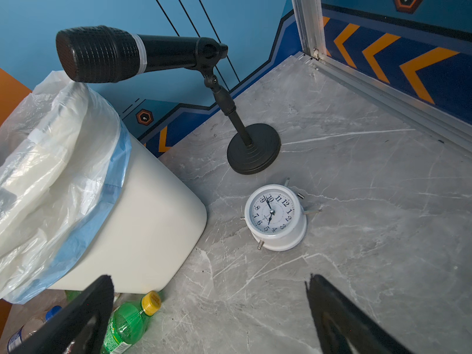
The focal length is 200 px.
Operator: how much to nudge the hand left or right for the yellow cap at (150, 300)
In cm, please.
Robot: 10 cm to the left
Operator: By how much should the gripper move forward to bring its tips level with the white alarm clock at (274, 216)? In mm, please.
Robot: 170 mm
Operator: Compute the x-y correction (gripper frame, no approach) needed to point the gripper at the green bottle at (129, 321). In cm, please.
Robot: 13 cm to the left, 26 cm down
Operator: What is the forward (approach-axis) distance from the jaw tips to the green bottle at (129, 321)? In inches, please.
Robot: 5 in
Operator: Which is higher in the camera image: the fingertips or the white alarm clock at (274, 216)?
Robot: the white alarm clock at (274, 216)
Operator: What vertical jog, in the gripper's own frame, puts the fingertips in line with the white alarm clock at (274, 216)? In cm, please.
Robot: 10 cm down
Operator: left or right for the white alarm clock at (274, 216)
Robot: right
